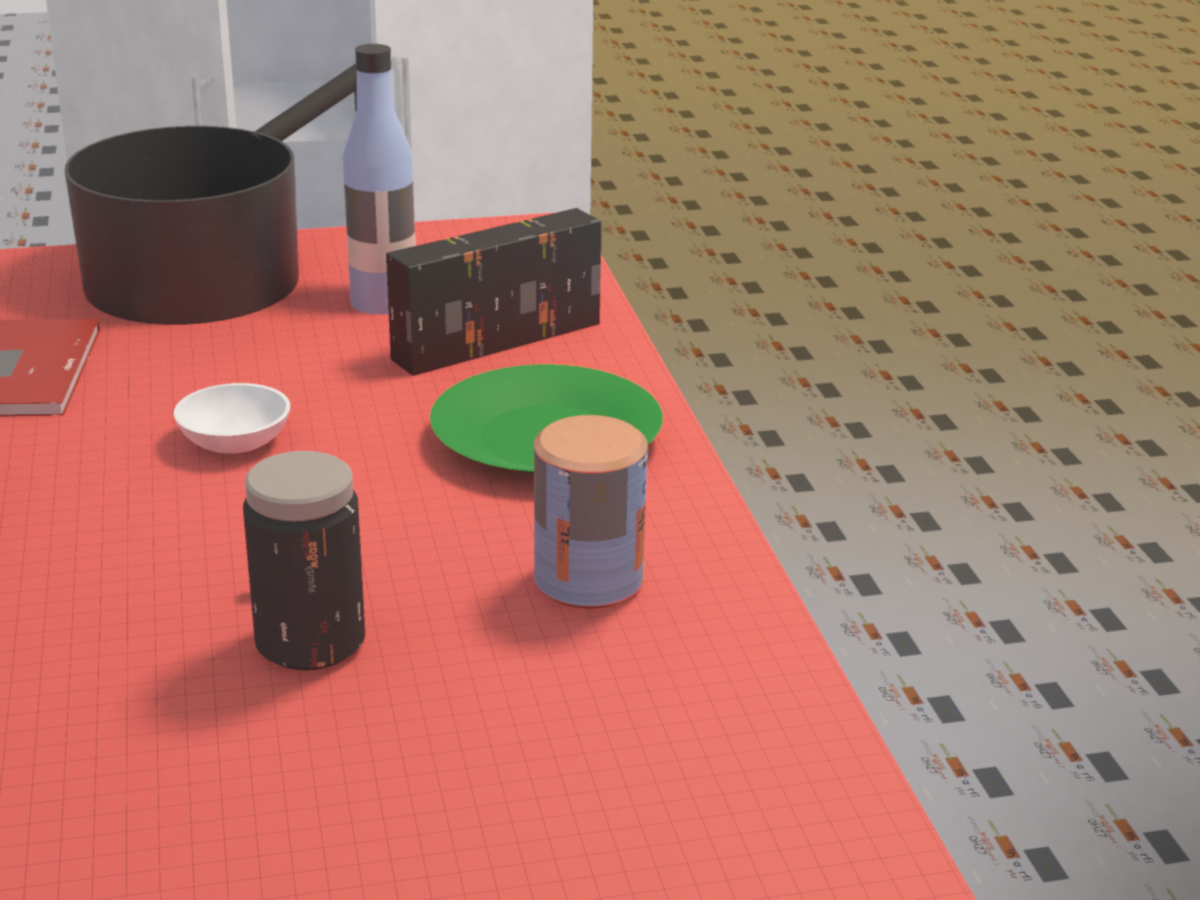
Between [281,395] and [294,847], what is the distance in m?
0.497

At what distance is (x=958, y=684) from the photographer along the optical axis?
2.603 metres

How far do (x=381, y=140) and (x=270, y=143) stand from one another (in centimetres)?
18.1

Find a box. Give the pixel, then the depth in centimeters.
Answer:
[493, 290], 152.5 centimeters

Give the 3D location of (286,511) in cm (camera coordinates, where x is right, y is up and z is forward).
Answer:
(-18.6, -3.7, 108.7)

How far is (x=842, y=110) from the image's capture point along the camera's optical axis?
4901 millimetres

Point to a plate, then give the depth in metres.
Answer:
[530, 402], 1.462 metres

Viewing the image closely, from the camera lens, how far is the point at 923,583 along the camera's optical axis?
2836 millimetres

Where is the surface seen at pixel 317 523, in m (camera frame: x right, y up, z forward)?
(-0.169, -0.044, 1.095)

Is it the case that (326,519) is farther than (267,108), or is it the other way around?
(267,108)

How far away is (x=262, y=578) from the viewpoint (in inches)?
43.88

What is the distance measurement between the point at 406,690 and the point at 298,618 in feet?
0.262

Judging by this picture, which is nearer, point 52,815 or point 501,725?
point 52,815

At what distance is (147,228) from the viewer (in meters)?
1.550

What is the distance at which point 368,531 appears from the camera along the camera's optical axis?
50.95 inches

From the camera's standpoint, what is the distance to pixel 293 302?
1.641 metres

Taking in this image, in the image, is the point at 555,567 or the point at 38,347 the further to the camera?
the point at 38,347

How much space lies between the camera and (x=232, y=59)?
323.3 cm

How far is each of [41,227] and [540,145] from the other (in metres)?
1.570
